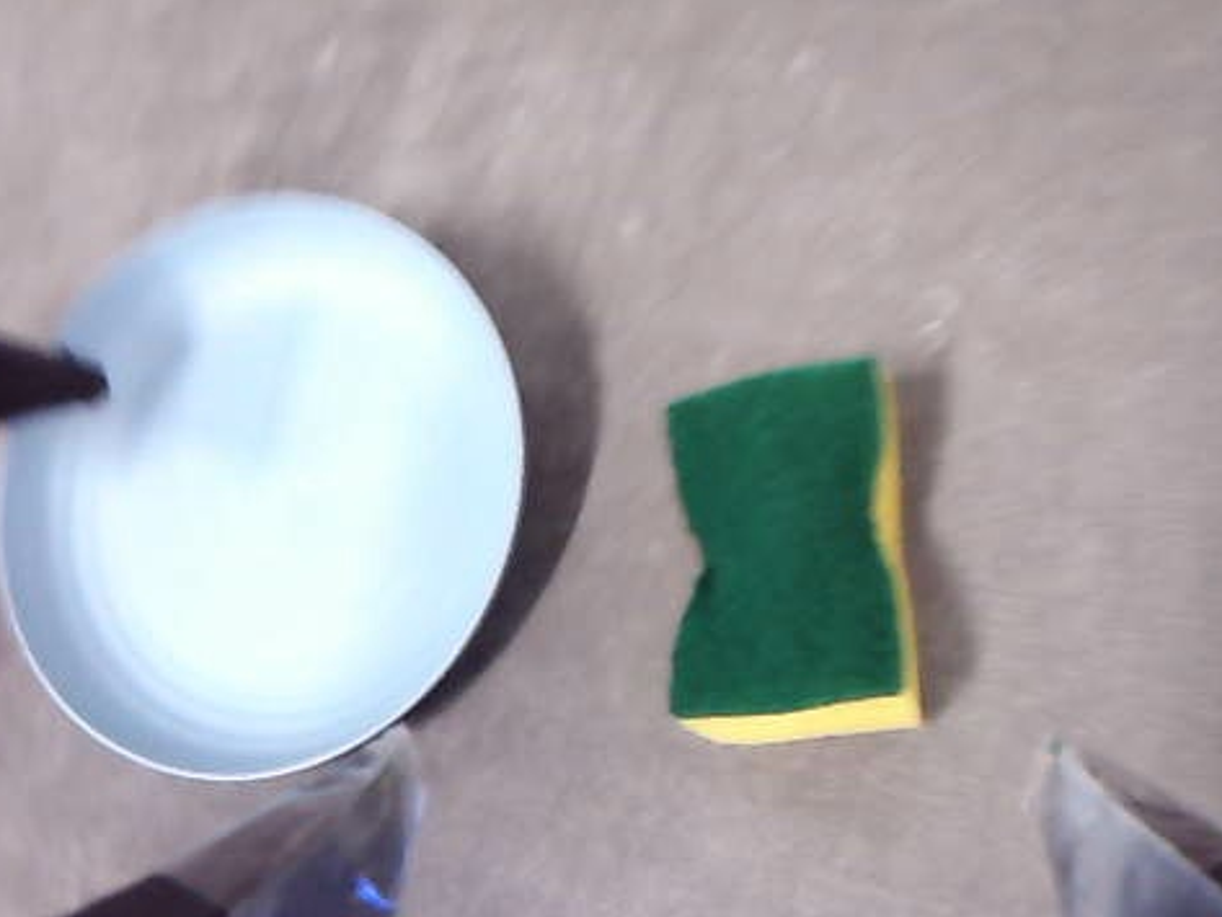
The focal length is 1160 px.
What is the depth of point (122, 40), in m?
0.626
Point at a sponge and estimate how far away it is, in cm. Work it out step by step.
Pixel: (799, 636)
Opposite edges: (768, 372), (799, 738)
Span in pixels = √((799 - 768)² + (738 - 372)²) = 367 px
Actual span ≈ 10.4 cm
Distance = focal length × actual span / span in pixels = 1160 × 10.4 / 367 = 32.9 cm
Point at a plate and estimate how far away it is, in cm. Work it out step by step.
Pixel: (254, 546)
Opposite edges: (132, 758), (393, 224)
Span in pixels = √((393 - 132)² + (758 - 224)²) = 594 px
Actual span ≈ 21.0 cm
Distance = focal length × actual span / span in pixels = 1160 × 21.0 / 594 = 41.0 cm
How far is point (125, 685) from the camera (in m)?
0.429
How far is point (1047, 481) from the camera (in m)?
0.327
